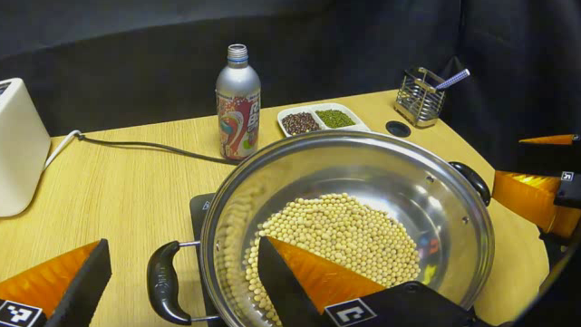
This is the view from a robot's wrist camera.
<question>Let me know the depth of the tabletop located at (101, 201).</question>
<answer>33.4 centimetres</answer>
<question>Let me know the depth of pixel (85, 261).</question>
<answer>10.0 centimetres</answer>
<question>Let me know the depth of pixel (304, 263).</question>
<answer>13.2 centimetres</answer>
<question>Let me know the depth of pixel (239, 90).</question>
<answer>35.1 centimetres</answer>
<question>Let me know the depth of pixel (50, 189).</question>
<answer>32.4 centimetres</answer>
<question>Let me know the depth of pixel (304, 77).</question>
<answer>65.6 centimetres</answer>
